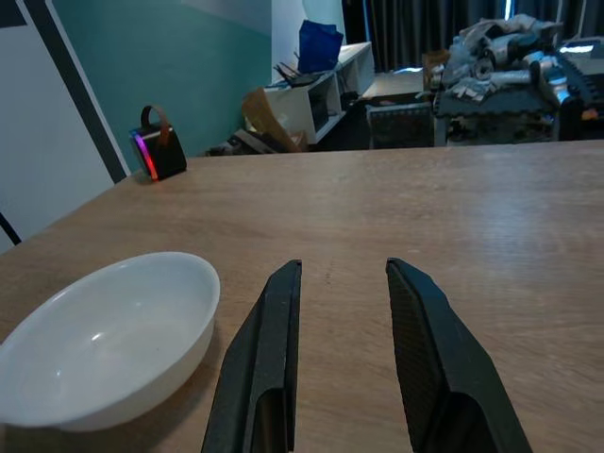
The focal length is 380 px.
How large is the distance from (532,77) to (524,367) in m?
1.501

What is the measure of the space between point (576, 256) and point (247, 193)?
0.344 m

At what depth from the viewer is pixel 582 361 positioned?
0.650 feet

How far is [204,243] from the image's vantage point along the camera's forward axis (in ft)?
1.308

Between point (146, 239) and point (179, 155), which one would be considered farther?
point (179, 155)

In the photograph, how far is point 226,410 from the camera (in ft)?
0.210

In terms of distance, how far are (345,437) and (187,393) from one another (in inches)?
4.12

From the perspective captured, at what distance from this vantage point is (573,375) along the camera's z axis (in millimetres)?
193

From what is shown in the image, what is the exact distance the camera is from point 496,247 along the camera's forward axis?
0.290 metres

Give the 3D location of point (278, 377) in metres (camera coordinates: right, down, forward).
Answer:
(-0.004, 0.027, 0.066)

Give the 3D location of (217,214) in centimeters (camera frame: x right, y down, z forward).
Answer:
(-10.0, -0.8, 45.0)

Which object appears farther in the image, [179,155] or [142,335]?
[179,155]

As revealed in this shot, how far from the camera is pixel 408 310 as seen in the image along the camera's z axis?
0.086 metres

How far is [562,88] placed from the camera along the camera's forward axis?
4.021ft

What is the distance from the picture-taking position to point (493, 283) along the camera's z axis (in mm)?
259

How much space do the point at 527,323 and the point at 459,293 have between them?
0.142ft

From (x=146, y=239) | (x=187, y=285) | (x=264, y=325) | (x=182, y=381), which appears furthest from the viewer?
(x=146, y=239)

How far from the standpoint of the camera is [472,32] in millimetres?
1677

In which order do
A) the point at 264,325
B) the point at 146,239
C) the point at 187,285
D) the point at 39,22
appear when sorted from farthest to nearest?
the point at 39,22, the point at 146,239, the point at 187,285, the point at 264,325

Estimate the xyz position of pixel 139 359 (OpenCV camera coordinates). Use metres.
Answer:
(-0.112, 0.094, 0.261)

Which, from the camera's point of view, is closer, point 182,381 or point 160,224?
point 182,381

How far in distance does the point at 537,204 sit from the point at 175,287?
0.310m

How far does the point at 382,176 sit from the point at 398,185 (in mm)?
34
